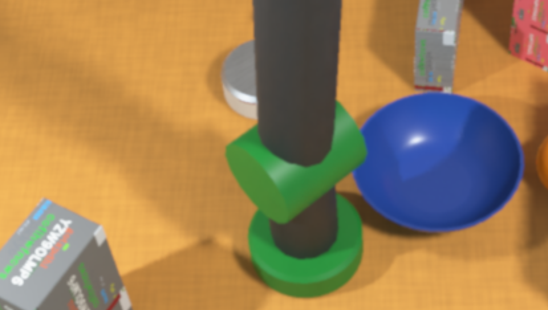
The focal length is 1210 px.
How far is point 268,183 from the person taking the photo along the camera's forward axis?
95.6 cm

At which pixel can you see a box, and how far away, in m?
[441,3], 1.161 m

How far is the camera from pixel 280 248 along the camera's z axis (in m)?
1.073

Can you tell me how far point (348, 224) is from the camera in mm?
1089

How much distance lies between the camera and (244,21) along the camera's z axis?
1292 millimetres

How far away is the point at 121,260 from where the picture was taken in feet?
3.701

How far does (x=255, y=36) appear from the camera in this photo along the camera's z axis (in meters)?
0.848

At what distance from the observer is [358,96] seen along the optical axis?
1.220m
